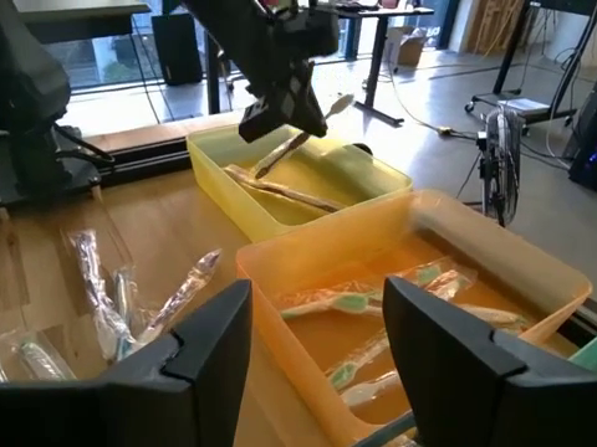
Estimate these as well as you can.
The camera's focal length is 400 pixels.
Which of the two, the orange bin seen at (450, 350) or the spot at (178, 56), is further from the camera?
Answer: the spot at (178, 56)
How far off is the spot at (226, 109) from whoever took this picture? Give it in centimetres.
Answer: 305.4cm.
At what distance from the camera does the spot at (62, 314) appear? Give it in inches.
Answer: The spot at (62, 314) sits about 14.0in away.
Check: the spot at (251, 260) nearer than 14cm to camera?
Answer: No
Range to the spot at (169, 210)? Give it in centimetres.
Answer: Somewhere near 50.2cm.
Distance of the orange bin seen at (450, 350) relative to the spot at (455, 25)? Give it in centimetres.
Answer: My estimate is 589.4cm.
